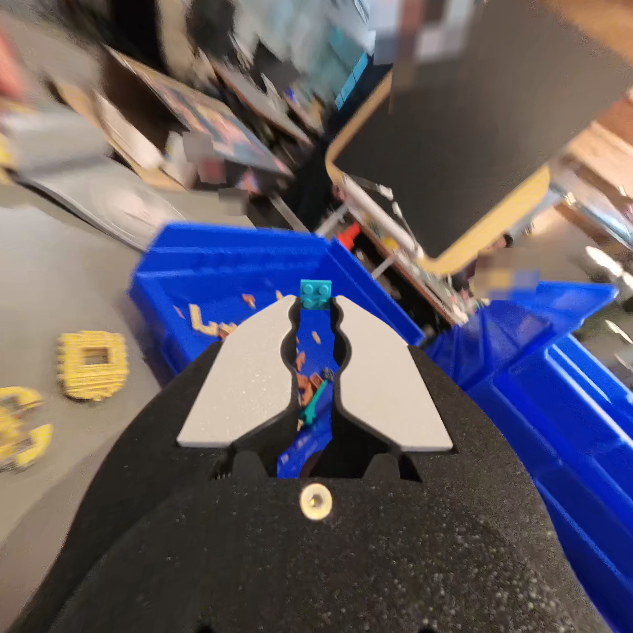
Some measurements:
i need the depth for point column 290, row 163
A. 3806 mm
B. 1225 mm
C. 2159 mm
A
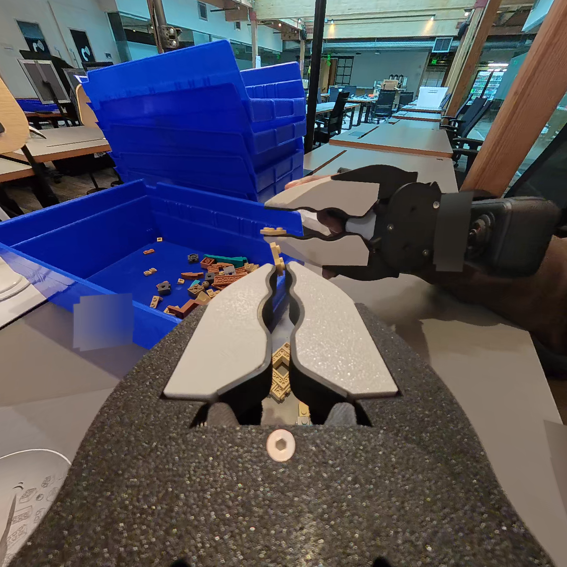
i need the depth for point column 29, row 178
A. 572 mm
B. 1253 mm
B
